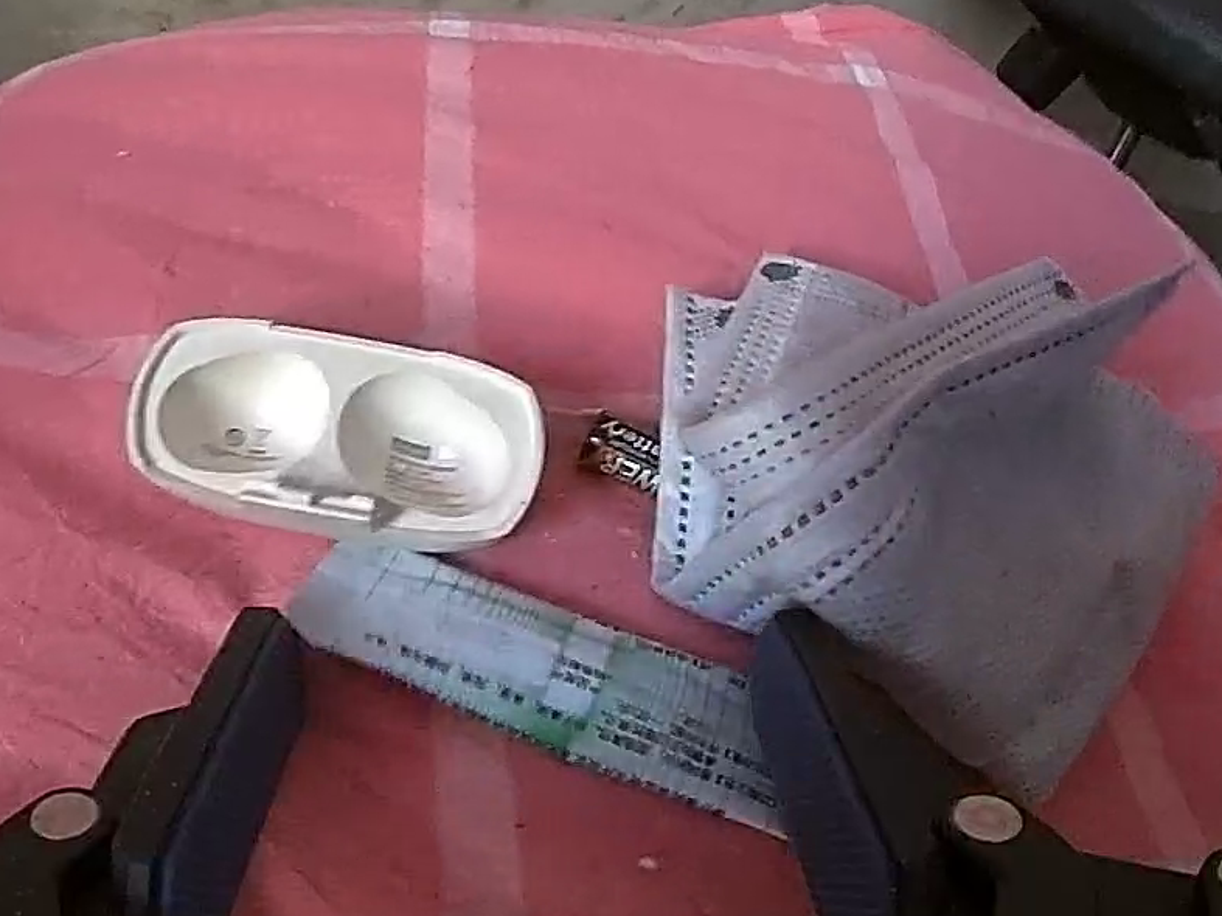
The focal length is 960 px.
Prompt: The flat white-and-green printed wrapper stays put; if you carried the white earbud case at x=329, y=438 there, would you move it right or left across the image?
Response: Right.

Prompt: Compared with the flat white-and-green printed wrapper, is the white earbud case at x=329, y=438 down or up in the picture?
Response: Up.

Prompt: Relative to the photo, should the flat white-and-green printed wrapper be pushed down or up so it arrives at the small battery?
Response: Up.

Prompt: When the flat white-and-green printed wrapper is moved to the crumpled grey face mask, is the motion up or down in the image?
Response: Up.

